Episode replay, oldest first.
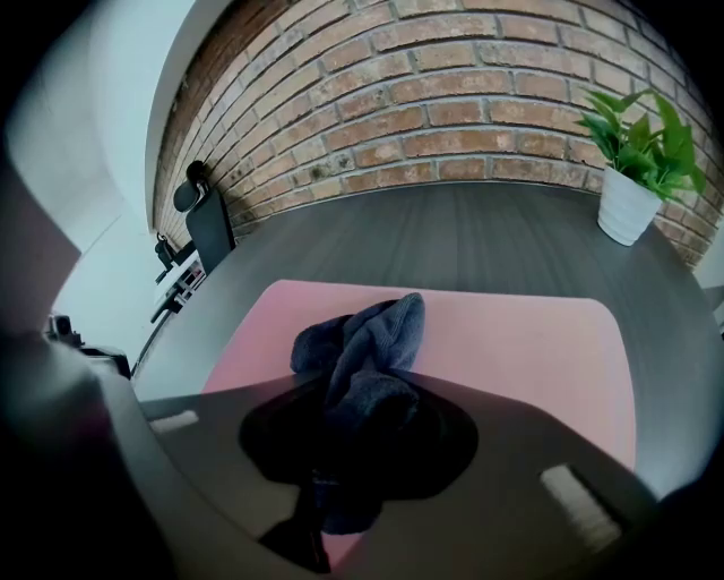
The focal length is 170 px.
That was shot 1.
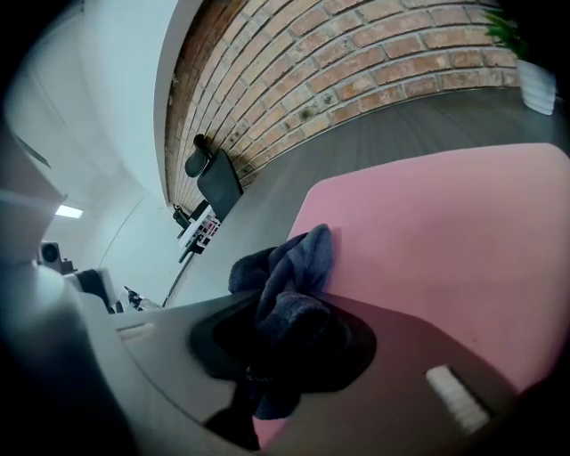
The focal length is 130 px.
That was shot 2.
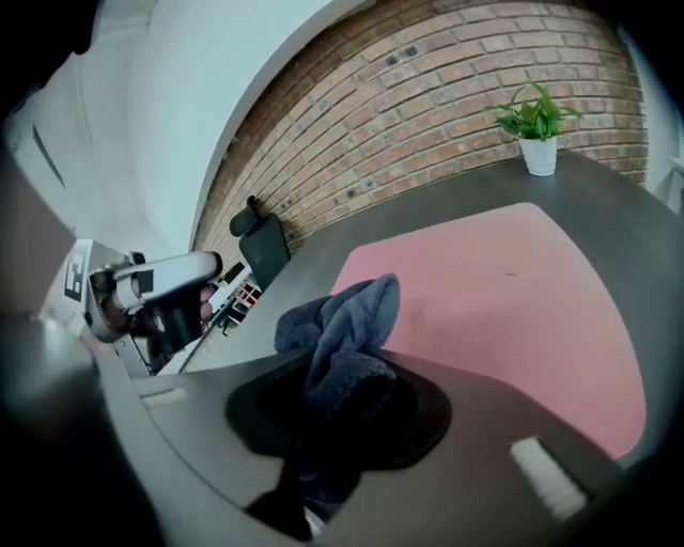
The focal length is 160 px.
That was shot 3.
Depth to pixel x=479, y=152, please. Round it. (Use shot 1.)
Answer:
26 cm
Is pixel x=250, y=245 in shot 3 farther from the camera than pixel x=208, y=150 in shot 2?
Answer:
yes
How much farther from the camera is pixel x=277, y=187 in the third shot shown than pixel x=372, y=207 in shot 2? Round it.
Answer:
65 cm
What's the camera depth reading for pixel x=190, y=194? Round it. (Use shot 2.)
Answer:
161 cm
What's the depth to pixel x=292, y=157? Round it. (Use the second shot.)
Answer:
44 cm
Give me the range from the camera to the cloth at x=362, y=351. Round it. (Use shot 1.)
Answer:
10 cm
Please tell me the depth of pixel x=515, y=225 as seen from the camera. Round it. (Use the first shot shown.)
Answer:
19 cm
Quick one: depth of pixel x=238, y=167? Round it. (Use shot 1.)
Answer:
48 cm
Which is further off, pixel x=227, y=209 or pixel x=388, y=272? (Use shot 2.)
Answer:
pixel x=227, y=209
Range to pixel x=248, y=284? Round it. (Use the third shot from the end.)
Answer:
30 cm
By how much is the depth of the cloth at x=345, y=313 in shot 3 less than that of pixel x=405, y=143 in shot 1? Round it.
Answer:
20 cm
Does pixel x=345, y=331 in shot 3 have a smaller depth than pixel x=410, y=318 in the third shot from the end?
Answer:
yes
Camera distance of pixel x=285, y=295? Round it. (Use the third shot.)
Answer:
47 cm
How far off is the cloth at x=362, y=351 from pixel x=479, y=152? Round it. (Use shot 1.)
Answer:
42 cm
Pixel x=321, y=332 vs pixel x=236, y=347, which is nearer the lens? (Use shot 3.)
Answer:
pixel x=321, y=332
